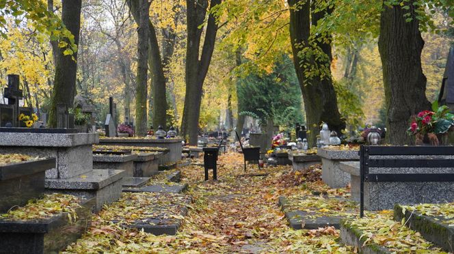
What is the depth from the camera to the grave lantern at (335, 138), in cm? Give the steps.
Edges: (334, 131), (334, 145)
Actual size across the line of sight ≈ 32.7 cm
Size in pixels = 145 - 131 = 14 px
Focal length ≈ 550 px
Distance from the camera = focal length · actual size / size in pixels = 550 · 32.7 / 14 = 1284.6 cm
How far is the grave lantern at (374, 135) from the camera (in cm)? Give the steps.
Edges: (373, 125), (373, 145)
Actual size across the line of sight ≈ 36.6 cm
Size in pixels = 145 - 125 = 20 px
Distance from the camera = focal length · actual size / size in pixels = 550 · 36.6 / 20 = 1006.5 cm
